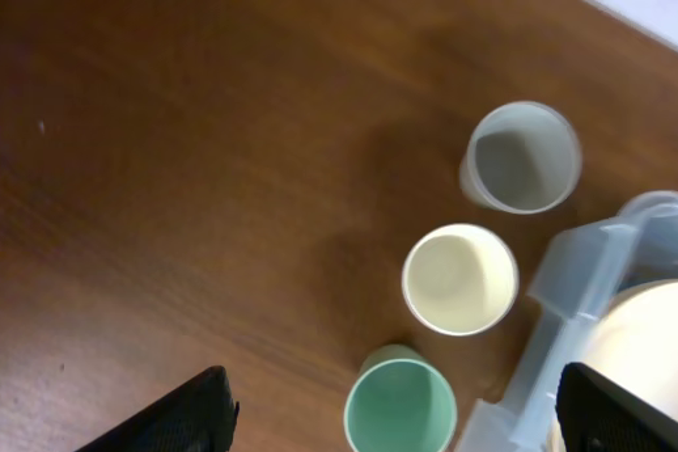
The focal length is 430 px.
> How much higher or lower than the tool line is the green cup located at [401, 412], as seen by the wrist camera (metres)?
Down 0.211 m
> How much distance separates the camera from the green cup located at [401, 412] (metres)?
0.350 m
